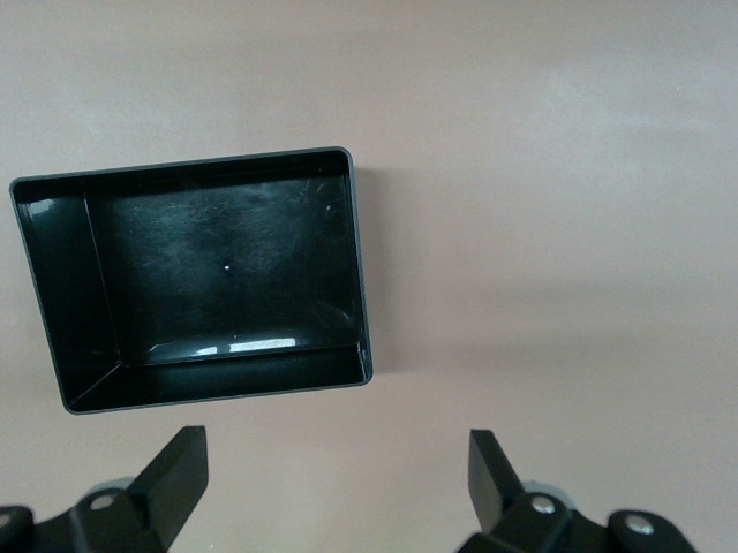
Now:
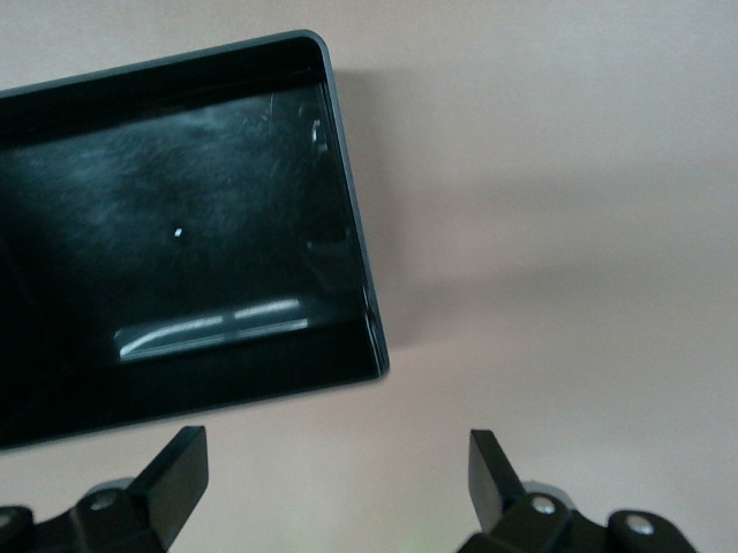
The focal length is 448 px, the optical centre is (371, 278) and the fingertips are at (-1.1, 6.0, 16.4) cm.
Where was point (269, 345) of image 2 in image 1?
[282, 357]
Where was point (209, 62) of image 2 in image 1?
[268, 159]
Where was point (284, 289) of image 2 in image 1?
[299, 317]
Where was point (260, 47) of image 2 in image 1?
[305, 154]
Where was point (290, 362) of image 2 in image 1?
[300, 368]
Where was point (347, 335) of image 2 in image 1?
[342, 355]
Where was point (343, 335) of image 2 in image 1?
[339, 355]
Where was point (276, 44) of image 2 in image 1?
[317, 153]
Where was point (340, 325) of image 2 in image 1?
[338, 348]
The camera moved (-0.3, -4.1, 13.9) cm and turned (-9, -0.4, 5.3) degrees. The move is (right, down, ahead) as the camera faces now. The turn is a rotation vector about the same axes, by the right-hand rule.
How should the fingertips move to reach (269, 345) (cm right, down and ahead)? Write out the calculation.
In image 1: (282, 357)
Lens distortion: small
Corrected for the turn = (282, 357) rotated by (9, 0.4, -5.3) degrees = (291, 293)
Shift in y = 293 - 345 = -52 px
Pixels from centre = 293 - 278 = 15 px
Depth = (focal length × move down - pixels from centre × move ahead) / shift = (448 × (-4.1) - 15 × 13.9) / (-52) = (-1836.8 - 208.5) / (-52) = -2045.3 / (-52) = 39.3 cm
Right of the camera = (x - centre x) × depth / focal length = (269 - 371) × 39.3 / 448 = -8.9 cm
Down from the camera = (y - centre y) × depth / focal length = (345 - 278) × 39.3 / 448 = 5.9 cm
From the fingertips = (right, down, depth) - fingertips = (-8.9, 5.9, 39.3) - (-1.1, 6.0, 16.4) = (-7.8, -0.1, 22.9) cm
If I closed now, would that point be between the fingertips? no
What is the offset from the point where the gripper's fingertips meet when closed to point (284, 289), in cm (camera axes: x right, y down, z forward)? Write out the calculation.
In image 1: (299, 317)
Lens distortion: small
Corrected for the turn = (299, 317) rotated by (9, 0.4, -5.3) degrees = (303, 253)
Shift in y = 253 - 289 = -36 px
Pixels from centre = 253 - 278 = -25 px
Depth = (focal length × move down - pixels from centre × move ahead) / shift = (448 × (-4.1) - (-25) × 13.9) / (-36) = (-1836.8 - (-347.5)) / (-36) = -1489.3 / (-36) = 41.4 cm
Right of the camera = (x - centre x) × depth / focal length = (284 - 371) × 41.4 / 448 = -8.0 cm
Down from the camera = (y - centre y) × depth / focal length = (289 - 278) × 41.4 / 448 = 1.0 cm
From the fingertips = (right, down, depth) - fingertips = (-8.0, 1.0, 41.4) - (-1.1, 6.0, 16.4) = (-6.9, -5.0, 25.0) cm
If I closed now, would that point be between the fingertips? no
